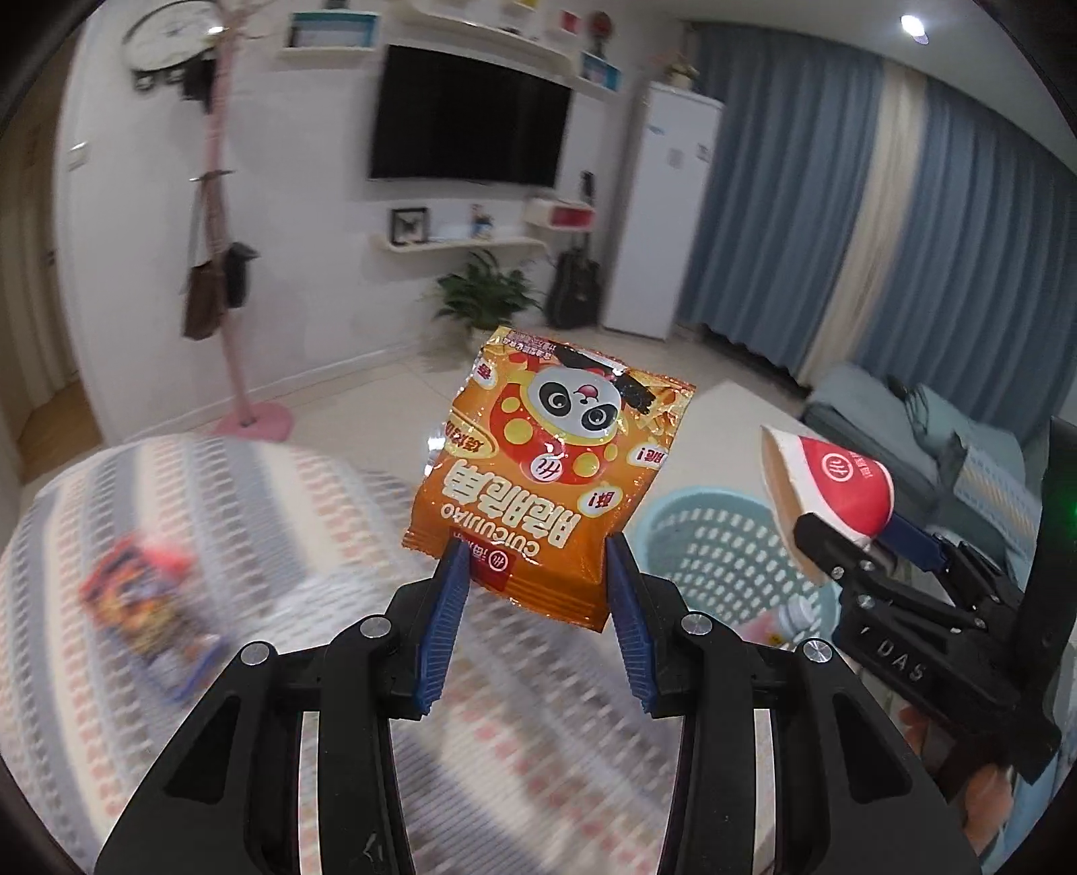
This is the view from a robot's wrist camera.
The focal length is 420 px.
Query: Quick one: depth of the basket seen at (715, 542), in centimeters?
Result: 51.2
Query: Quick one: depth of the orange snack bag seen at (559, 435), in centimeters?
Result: 14.0
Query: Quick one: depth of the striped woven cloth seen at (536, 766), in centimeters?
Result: 15.9
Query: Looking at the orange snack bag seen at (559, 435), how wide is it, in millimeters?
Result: 68
